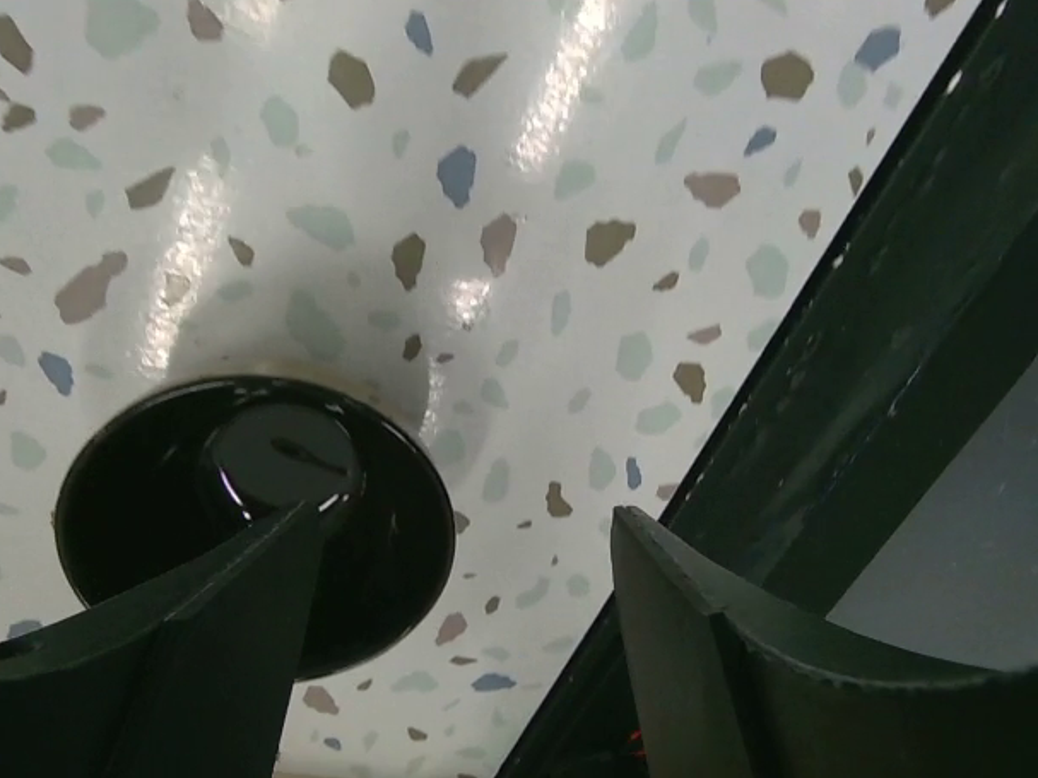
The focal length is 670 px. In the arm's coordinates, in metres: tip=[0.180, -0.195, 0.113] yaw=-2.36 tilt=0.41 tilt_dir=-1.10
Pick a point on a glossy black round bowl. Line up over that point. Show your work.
Glossy black round bowl: pixel (151, 496)
Spot straight below the gripper: (439, 345)
Offset right in the picture ≈ -0.095 m
Offset up in the picture ≈ -0.033 m
Picture right, in the arm's axes = (cos(yaw), sin(yaw)) = (cos(-2.36), sin(-2.36)) = (-0.710, -0.704)
Picture up, in the arm's axes = (-sin(yaw), cos(yaw)) = (0.704, -0.710)
Move = offset right × picture right + offset up × picture up = -0.095 × (-0.710, -0.704) + (-0.033) × (0.704, -0.710) = (0.044, 0.090) m
New position = tip + move = (0.180, -0.195) + (0.044, 0.090) = (0.224, -0.105) m
Distance to move = √(0.044² + 0.090²) = 0.100 m
Lined up to begin with (within 0.02 m)? 0.100 ≥ 0.02, so no
